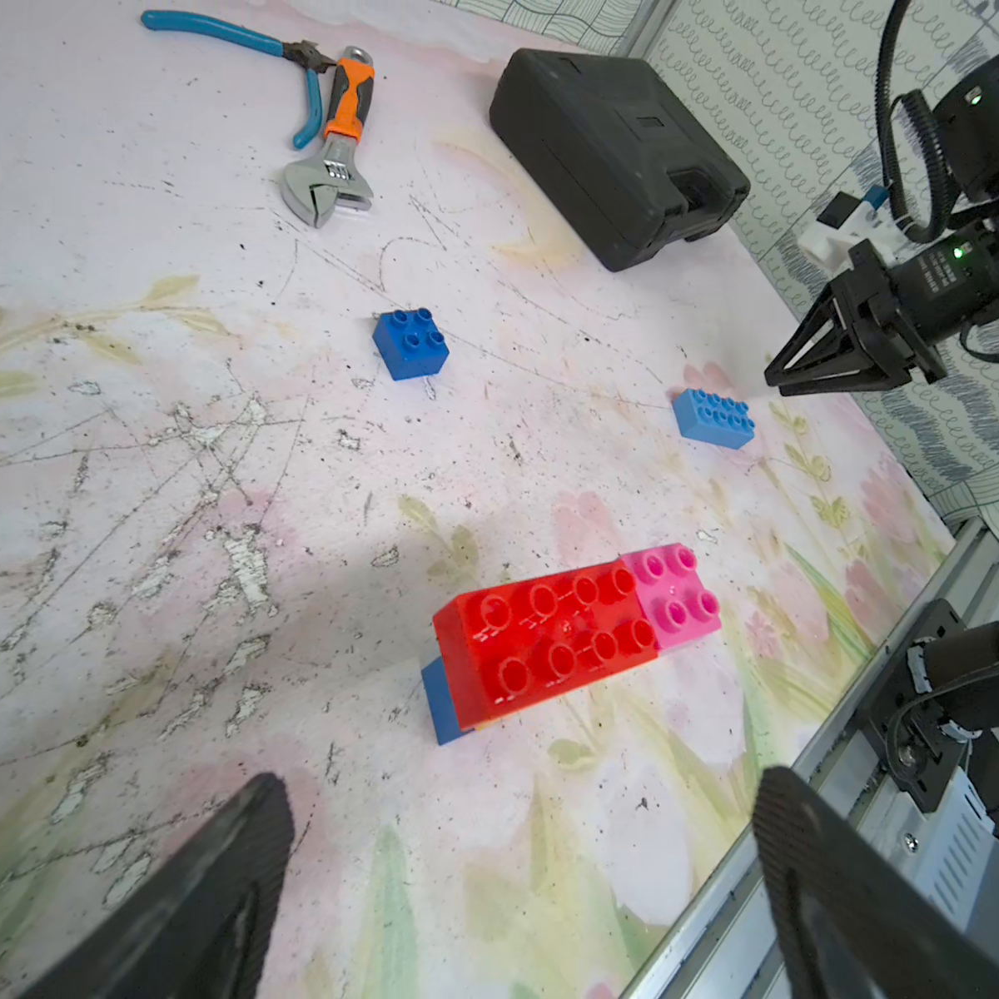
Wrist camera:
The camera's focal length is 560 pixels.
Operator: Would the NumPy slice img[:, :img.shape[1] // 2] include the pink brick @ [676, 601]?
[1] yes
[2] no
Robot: 2
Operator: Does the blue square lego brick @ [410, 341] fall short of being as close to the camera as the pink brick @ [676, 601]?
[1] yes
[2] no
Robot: 1
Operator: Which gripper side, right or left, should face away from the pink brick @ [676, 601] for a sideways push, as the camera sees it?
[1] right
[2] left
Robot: 2
